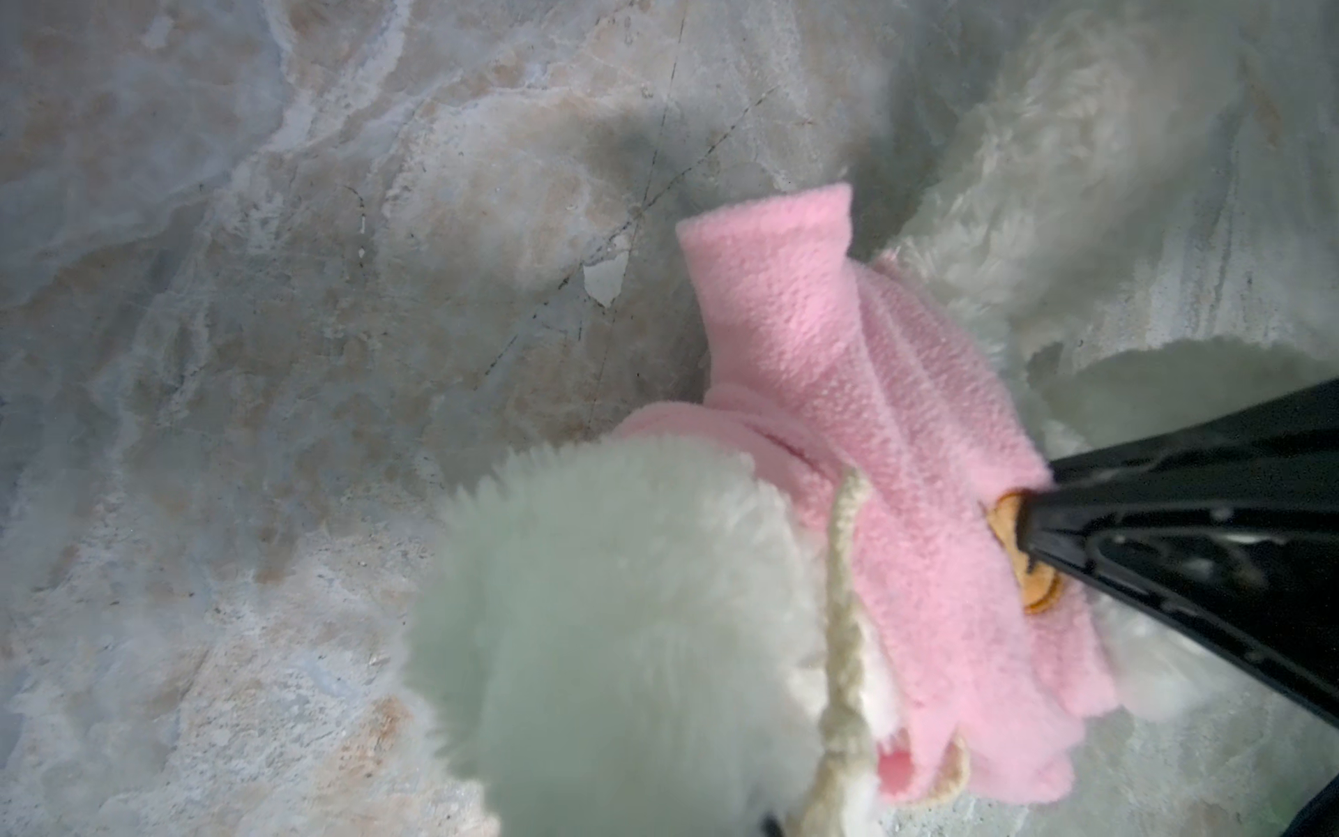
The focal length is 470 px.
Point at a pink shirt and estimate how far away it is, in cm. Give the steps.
Pixel: (848, 376)
Edges: (678, 230), (1067, 753)
Size in pixels = √((1067 − 678)² + (753 − 230)²) = 652 px
Real size ≈ 15.7 cm
Distance from the camera = focal length × real size ÷ size in pixels = 470 × 15.7 ÷ 652 = 11.3 cm
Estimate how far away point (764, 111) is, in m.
0.190
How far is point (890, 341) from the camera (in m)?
0.115
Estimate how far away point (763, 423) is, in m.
0.109
